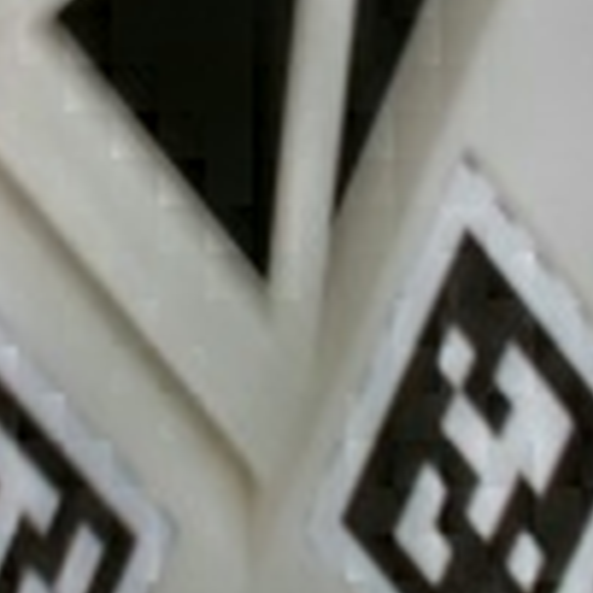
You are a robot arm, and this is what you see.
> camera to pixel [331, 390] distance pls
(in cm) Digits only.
9.1
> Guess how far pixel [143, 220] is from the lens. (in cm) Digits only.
9.5
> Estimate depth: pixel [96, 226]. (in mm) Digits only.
94
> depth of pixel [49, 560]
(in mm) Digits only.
91
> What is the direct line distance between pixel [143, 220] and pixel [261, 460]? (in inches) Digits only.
0.7
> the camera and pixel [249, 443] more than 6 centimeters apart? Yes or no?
yes
